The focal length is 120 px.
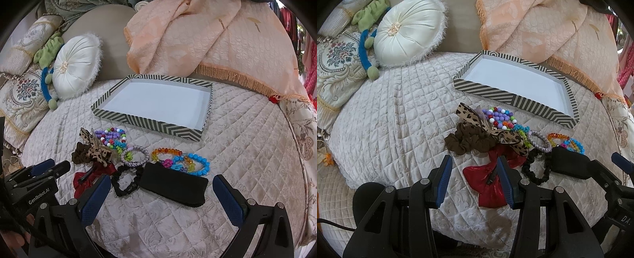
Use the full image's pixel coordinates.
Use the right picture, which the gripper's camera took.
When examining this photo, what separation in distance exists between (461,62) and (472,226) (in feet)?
1.56

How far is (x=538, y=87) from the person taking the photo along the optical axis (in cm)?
32.5

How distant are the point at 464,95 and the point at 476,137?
0.14 metres

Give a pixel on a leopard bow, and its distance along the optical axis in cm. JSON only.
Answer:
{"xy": [507, 136], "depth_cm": 17.6}

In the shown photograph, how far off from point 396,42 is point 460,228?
60.3 cm

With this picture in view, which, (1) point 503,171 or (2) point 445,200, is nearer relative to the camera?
(1) point 503,171

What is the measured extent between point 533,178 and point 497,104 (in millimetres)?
179

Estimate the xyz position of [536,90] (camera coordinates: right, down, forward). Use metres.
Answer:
(0.186, -0.119, 0.316)

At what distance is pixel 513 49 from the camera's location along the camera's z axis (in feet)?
1.33

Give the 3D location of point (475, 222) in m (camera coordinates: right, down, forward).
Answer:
(0.002, 0.136, 0.143)

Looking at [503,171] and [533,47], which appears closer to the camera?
[503,171]

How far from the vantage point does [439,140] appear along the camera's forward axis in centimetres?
21.7

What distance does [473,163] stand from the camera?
0.641 ft

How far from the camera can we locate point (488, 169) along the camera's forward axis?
17.1 cm

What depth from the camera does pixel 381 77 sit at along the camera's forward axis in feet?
1.23

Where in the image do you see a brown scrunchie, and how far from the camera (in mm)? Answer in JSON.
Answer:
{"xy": [467, 140], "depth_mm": 197}

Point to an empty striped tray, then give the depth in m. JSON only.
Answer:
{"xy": [495, 93], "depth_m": 0.264}

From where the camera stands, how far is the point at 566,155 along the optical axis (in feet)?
0.58

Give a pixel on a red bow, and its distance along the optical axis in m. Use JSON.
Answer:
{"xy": [487, 182], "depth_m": 0.156}

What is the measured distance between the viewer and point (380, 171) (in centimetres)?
18.3

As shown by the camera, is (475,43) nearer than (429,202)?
No
